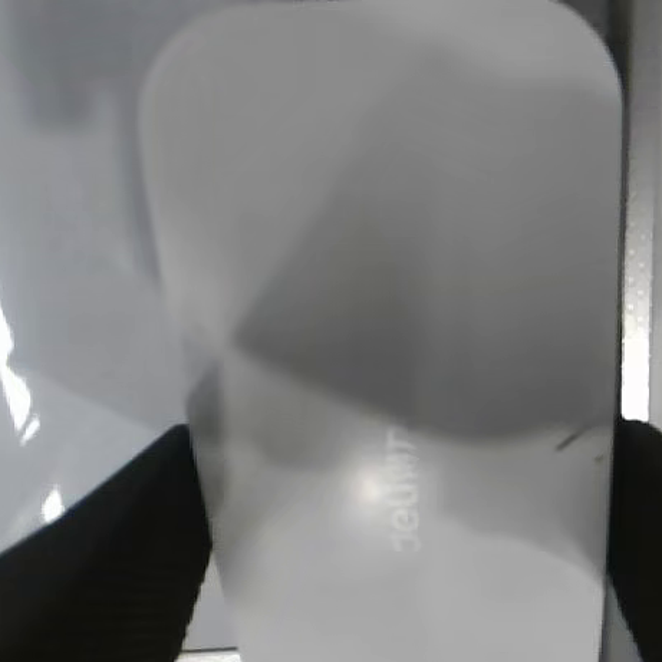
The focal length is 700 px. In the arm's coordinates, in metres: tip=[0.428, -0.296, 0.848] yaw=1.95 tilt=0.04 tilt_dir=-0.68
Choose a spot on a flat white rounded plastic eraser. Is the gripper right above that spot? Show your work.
Flat white rounded plastic eraser: pixel (387, 287)
Going straight down, the gripper lands at: (404, 466)
Error right in the picture ≈ -0.002 m
Error up in the picture ≈ 0.040 m
Picture right, in the arm's axes = (cos(yaw), sin(yaw)) = (cos(1.95), sin(1.95)) = (-0.370, 0.929)
Picture up, in the arm's axes = (-sin(yaw), cos(yaw)) = (-0.929, -0.370)
Move = error right × picture right + error up × picture up = -0.002 × (-0.370, 0.929) + 0.040 × (-0.929, -0.370) = (-0.036, -0.017) m
Goal = tip + move = (0.428, -0.296) + (-0.036, -0.017) = (0.392, -0.313) m
Distance to move = √((-0.036)² + (-0.017)²) = 0.040 m
Lined up (within 0.02 m)? 0.040 ≥ 0.02, so no
